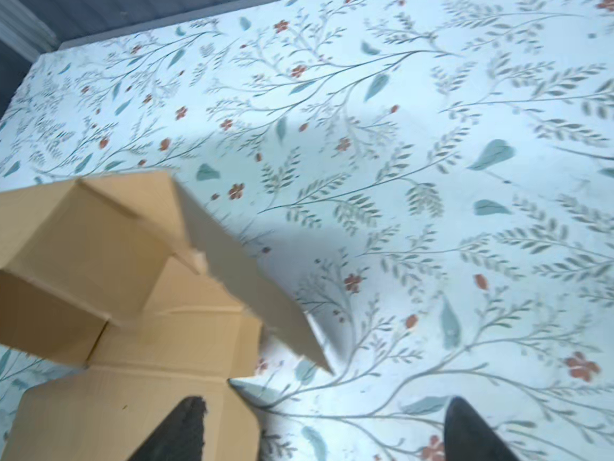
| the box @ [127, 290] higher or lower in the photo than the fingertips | higher |
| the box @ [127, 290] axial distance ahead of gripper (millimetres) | 75 |
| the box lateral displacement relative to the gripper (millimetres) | left: 90 |
